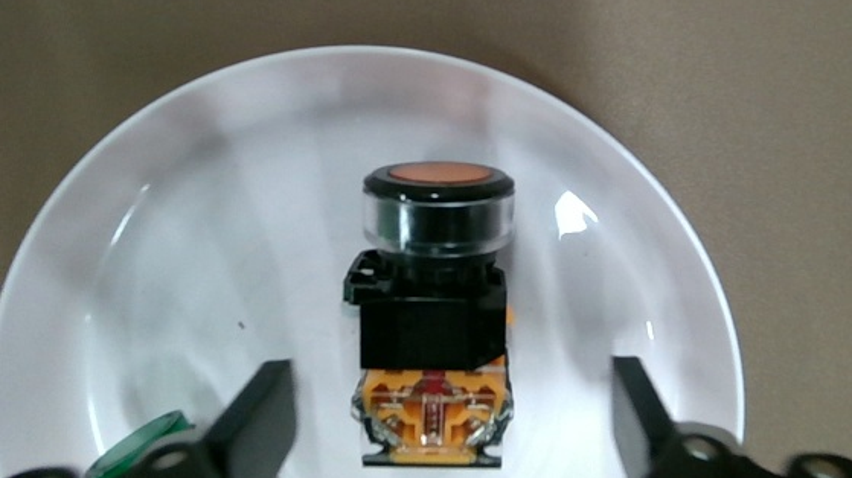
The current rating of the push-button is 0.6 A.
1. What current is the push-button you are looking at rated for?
The push-button is rated for 0.6 A.
2. Estimate the vertical offset, in the gripper frame, from the end-effector axis to the orange switch located at (433, 302).
Up: 34 mm
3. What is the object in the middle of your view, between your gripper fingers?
It is a push-button switch.
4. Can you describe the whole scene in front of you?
I see a round white plate resting on a plain brownish surface, with a push-button switch lying on it between my two dark gripper fingers. The switch has an orange button, a black and silver collar, and an orange block at its other end. Part of a green object shows near the left finger.
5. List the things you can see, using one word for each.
plate, switch, gripper, surface
